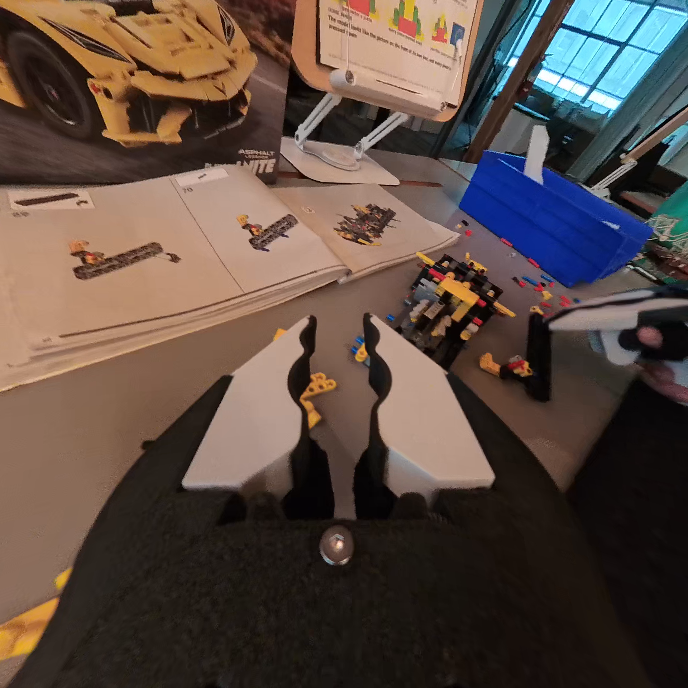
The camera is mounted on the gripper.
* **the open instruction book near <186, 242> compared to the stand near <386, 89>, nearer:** the open instruction book
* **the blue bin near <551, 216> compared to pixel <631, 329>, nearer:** pixel <631, 329>
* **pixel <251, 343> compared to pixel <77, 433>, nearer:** pixel <77, 433>
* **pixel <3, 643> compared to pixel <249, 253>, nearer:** pixel <3, 643>
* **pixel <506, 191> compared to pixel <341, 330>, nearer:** pixel <341, 330>
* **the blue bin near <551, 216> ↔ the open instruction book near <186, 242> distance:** 54.5 centimetres
